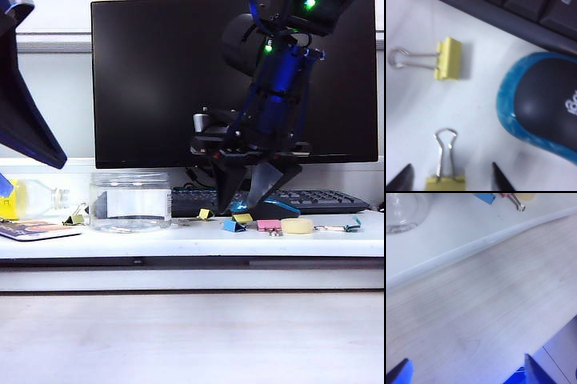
Which direction and how far sideways to align the fingertips with the black keyboard near (x=532, y=15) in centimetres? -> 4.4 cm to the right
What move do the gripper fingers need, in their own frame, to reach the blue-edged mouse near (x=552, y=107) in centimetres? -> 4.8 cm to the right, 3.0 cm up, 1.2 cm forward
Say whether I should move up or down, in my camera's view, to point at the black keyboard near (x=532, y=15). -> up
how far is the black keyboard near (x=532, y=15) in front of gripper along the direction its pointing
Use centimetres. -> about 5.5 cm
